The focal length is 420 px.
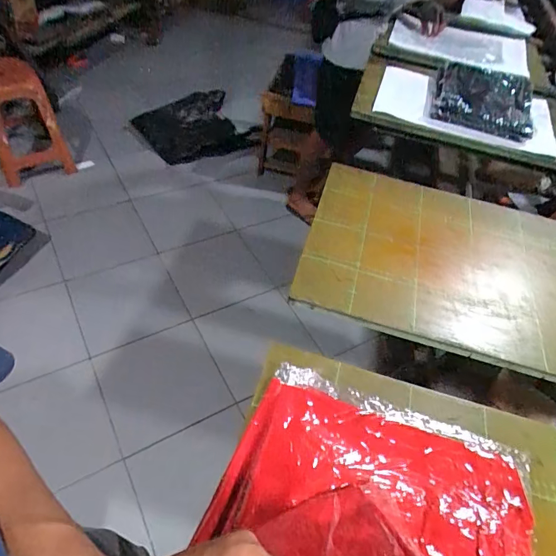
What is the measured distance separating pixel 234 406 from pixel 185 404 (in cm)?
18.3

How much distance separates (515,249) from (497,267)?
7.1 cm

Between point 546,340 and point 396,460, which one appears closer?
point 396,460

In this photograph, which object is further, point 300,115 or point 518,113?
point 300,115

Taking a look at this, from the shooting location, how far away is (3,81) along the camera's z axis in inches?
79.62

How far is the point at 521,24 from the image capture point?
1.80 m

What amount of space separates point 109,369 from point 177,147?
1.47 metres

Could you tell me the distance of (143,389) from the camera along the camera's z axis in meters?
1.55

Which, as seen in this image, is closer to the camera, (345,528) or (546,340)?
(345,528)

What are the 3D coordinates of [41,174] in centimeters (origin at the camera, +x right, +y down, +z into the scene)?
(-127.5, -55.7, 223.8)

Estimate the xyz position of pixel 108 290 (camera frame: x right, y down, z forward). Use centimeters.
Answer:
(-75.0, 5.6, 184.2)

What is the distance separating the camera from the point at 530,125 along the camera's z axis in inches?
42.55

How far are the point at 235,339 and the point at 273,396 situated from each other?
1211 millimetres

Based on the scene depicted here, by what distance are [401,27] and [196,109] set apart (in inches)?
44.59

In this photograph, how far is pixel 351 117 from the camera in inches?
44.40

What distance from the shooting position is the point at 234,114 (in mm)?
2376

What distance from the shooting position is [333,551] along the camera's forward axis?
1.169 feet

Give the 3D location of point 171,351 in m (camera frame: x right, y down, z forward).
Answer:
(-0.427, 0.295, 1.661)

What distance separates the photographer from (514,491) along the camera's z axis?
17.78 inches

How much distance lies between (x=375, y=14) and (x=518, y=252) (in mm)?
998

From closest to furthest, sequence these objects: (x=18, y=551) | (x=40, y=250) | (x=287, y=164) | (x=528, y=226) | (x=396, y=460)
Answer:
(x=18, y=551)
(x=396, y=460)
(x=528, y=226)
(x=40, y=250)
(x=287, y=164)

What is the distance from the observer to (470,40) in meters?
1.48

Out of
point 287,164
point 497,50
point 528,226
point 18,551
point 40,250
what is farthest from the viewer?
point 287,164
